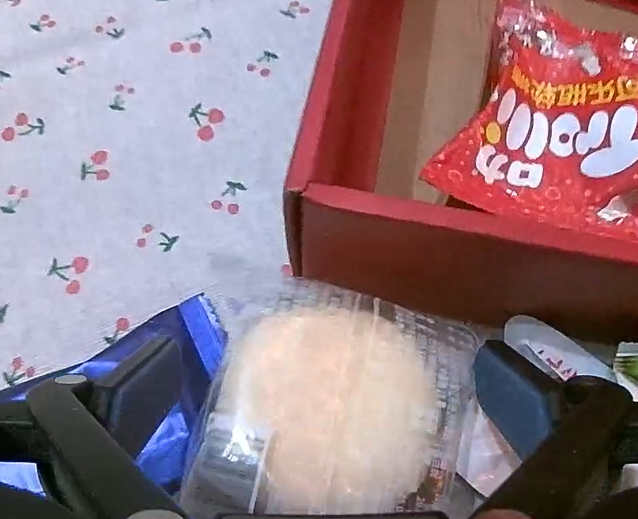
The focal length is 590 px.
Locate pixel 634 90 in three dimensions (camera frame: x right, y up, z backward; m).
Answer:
(0.097, 0.051, -0.158)

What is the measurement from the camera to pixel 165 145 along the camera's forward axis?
214 millimetres

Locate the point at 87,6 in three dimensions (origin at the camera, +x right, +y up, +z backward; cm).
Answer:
(-10.7, 11.3, -23.7)

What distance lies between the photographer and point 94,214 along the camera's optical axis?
7.96 inches

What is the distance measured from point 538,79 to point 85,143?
167 millimetres

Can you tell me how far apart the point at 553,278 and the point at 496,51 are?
0.087 meters

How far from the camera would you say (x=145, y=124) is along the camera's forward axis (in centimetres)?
21.7

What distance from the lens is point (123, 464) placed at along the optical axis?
0.076 meters

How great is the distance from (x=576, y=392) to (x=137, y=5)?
235 mm

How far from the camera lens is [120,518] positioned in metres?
0.064

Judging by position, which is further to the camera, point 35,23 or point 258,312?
point 35,23

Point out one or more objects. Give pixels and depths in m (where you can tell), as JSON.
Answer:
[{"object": "blue packet", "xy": [167, 450]}, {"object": "red snack bag", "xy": [564, 141], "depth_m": 0.166}, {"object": "cherry-print tablecloth", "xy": [34, 125], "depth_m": 0.215}, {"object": "red box", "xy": [492, 267], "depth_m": 0.143}]

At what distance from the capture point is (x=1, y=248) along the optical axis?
0.643ft

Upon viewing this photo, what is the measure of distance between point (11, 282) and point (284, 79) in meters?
0.130

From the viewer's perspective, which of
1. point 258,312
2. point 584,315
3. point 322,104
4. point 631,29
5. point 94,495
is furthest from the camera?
point 631,29

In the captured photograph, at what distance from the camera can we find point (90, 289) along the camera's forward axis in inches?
7.54

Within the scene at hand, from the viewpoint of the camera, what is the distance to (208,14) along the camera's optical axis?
238 mm

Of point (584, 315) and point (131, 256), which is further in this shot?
point (131, 256)
